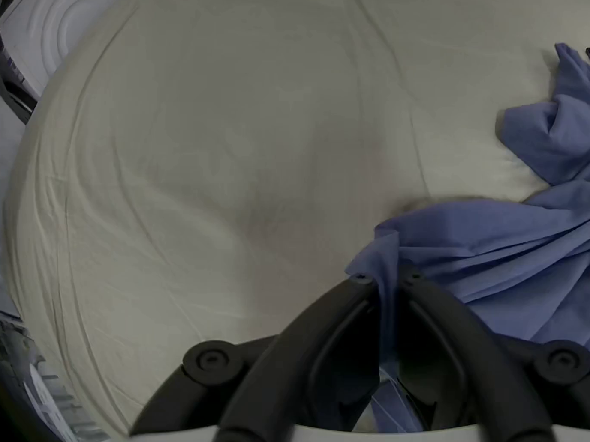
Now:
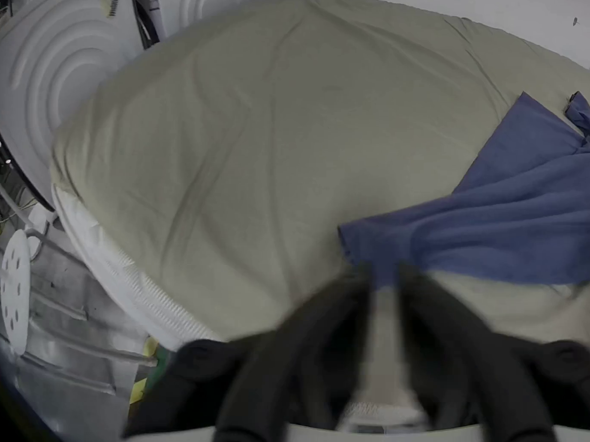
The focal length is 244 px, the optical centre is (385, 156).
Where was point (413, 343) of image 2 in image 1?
on the gripper
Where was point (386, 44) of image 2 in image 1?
[190, 11]
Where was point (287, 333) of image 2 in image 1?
on the gripper
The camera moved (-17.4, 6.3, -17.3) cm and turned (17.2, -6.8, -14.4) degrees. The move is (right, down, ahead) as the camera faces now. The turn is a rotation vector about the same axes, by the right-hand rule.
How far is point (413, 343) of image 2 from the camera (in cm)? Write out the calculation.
Match in image 1: it moves with the camera, so can't triangulate
Depth by eye ≈ 7.1 cm
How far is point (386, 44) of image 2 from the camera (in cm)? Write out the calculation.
Match in image 1: (190, 11)
Lens distortion: too large to triangulate
Depth by eye ≈ 45.8 cm
